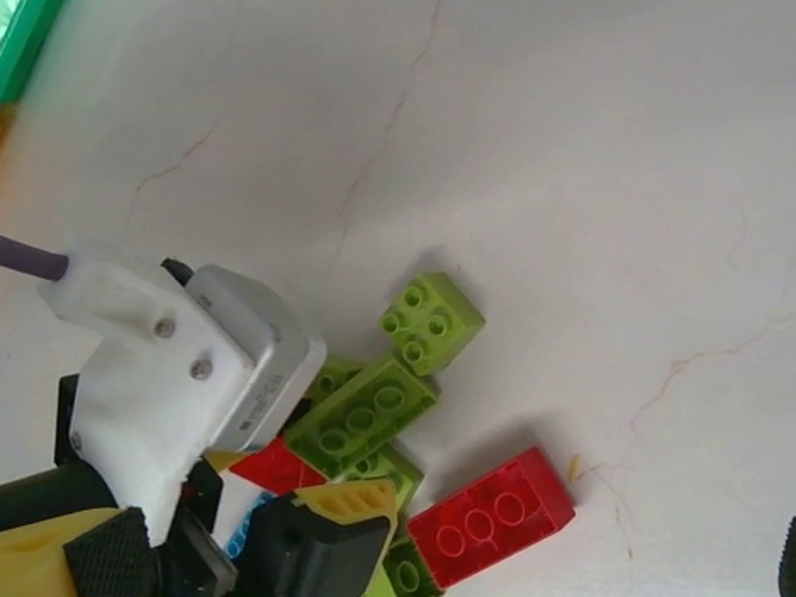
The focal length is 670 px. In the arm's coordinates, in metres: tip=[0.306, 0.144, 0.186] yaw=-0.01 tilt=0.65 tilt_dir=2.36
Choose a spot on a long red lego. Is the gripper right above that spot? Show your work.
Long red lego: at (515, 506)
Going straight down, the gripper lands at: (689, 387)
Offset right in the image ≈ -0.061 m
Offset up in the image ≈ -0.049 m
Image right, in the arm's axes = (cos(yaw), sin(yaw)) = (cos(-0.01), sin(-0.01)) = (1.000, -0.010)
Image up, in the arm's axes = (-sin(yaw), cos(yaw)) = (0.010, 1.000)
Move = offset right * image right + offset up * image up = -0.061 * (1.000, -0.010) + (-0.049) * (0.010, 1.000) = (-0.061, -0.048) m
New position = tip + move = (0.306, 0.144) + (-0.061, -0.048) = (0.245, 0.096) m
Distance to move = sqrt((-0.061)^2 + (-0.048)^2) = 0.078 m
Lined up (within 0.02 m)? 0.078 >= 0.02, so no
